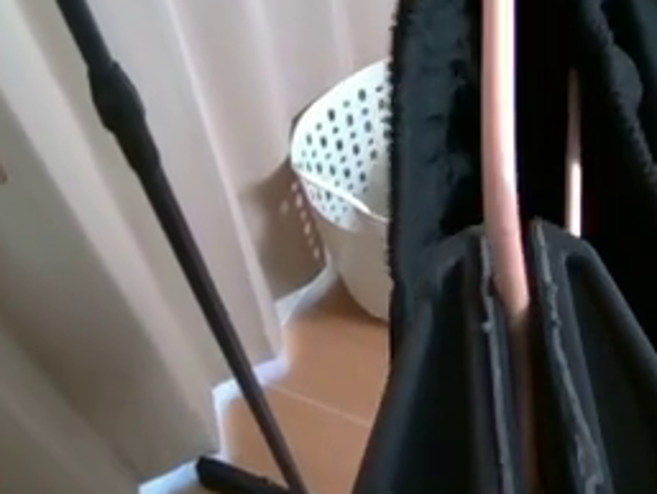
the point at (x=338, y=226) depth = 1.33 m.
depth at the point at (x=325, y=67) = 1.41 m.
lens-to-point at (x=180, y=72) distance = 1.02 m.
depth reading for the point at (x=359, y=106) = 1.50 m.
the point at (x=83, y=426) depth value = 1.16 m.
